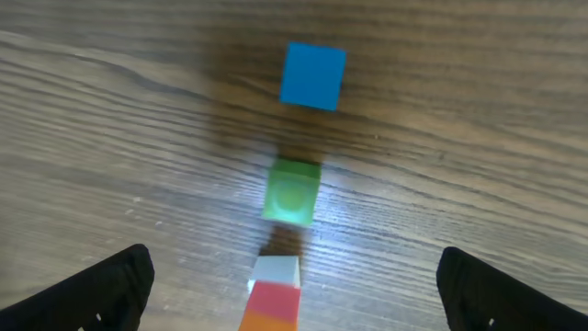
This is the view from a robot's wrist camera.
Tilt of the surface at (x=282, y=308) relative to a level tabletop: 87 degrees
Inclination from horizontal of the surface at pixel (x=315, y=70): 1 degree
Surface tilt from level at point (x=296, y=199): 1 degree
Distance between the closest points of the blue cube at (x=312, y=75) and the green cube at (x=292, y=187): 3.1 cm
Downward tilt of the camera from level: 75 degrees
